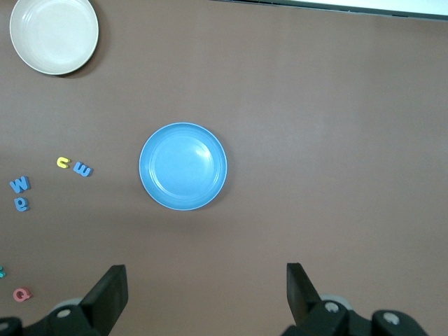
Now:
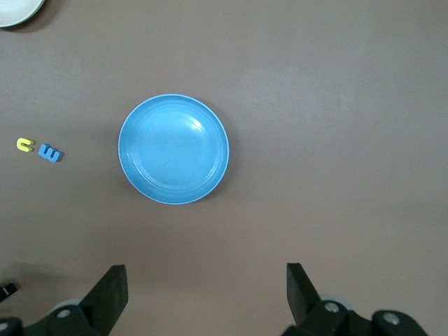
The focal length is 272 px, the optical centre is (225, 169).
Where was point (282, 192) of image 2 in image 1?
[270, 200]
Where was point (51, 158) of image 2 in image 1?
[83, 173]
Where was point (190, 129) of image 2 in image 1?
[196, 150]
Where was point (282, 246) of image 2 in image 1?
[272, 247]
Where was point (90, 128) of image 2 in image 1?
[117, 149]
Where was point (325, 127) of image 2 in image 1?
[303, 148]
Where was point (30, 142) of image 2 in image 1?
[67, 160]
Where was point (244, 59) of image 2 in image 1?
[238, 97]
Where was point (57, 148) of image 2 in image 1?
[88, 165]
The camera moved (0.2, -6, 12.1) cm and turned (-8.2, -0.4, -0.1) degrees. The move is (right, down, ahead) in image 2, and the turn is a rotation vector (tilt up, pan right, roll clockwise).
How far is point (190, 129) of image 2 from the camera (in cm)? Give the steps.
In image 1: (196, 150)
Lens distortion: small
Without the rotation = (196, 150) rotated by (8.2, 0.4, 0.1) degrees = (197, 110)
Shift in y = 110 − 129 = -19 px
Pixels from centre = 110 − 169 = -59 px
Depth = (focal length × move down − pixels from centre × move ahead) / shift = (272 × (-6) − (-59) × 12.1) / (-19) = (-1632 − (-713.9)) / (-19) = -918.1 / (-19) = 48.3 cm
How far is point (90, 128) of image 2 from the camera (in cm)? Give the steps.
In image 1: (117, 149)
Lens distortion: small
Without the rotation = (117, 149) rotated by (8.2, 0.4, 0.1) degrees = (117, 109)
Shift in x = 117 − 90 = 27 px
Pixels from centre = 117 − 225 = -108 px
Depth = (focal length × move right − pixels from centre × move ahead) / shift = (272 × 0.2 − (-108) × 12.1) / 27 = (54.4 − (-1306.8)) / 27 = 1361.2 / 27 = 50.4 cm
